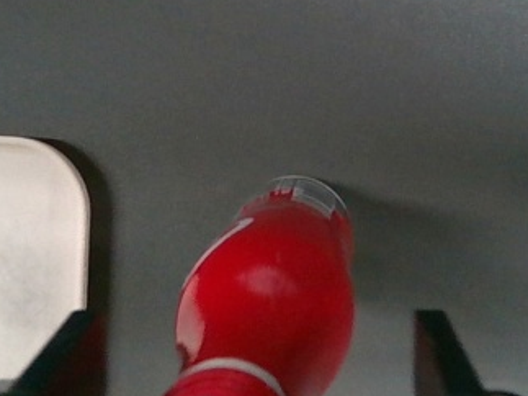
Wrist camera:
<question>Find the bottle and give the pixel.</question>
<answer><259, 342></answer>
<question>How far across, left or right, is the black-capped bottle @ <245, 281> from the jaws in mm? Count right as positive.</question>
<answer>not in the image</answer>
